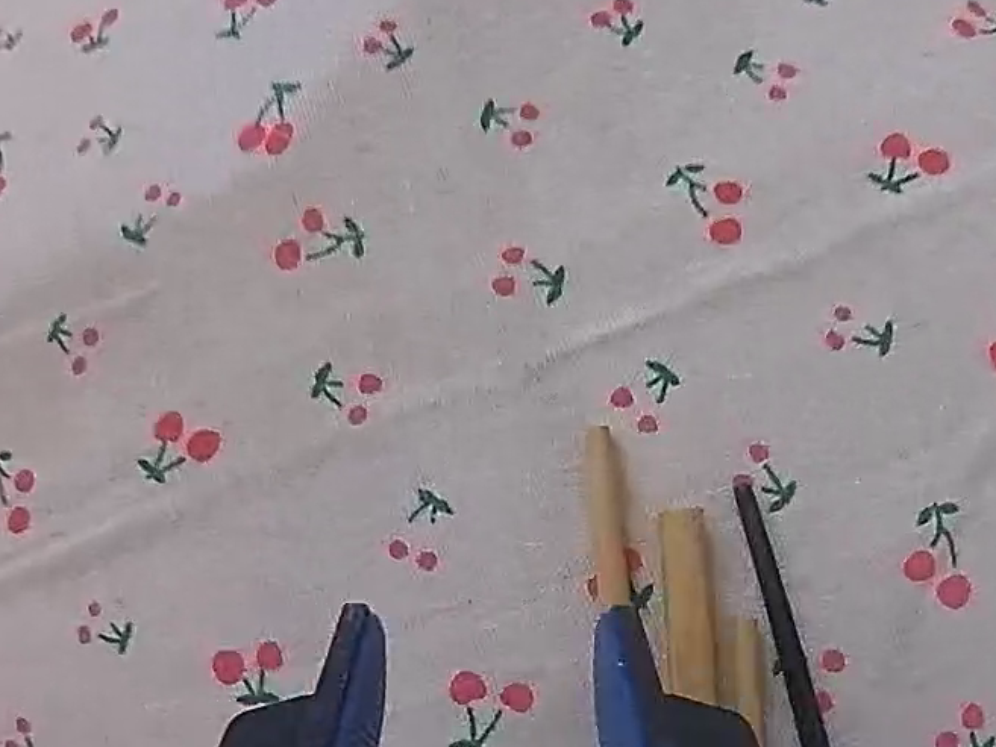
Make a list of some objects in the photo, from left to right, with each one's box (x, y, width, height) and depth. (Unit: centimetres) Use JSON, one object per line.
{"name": "wooden utensil handle", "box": [582, 424, 50, 185], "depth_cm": 15.6}
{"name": "wooden utensil handle", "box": [658, 508, 61, 195], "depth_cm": 14.8}

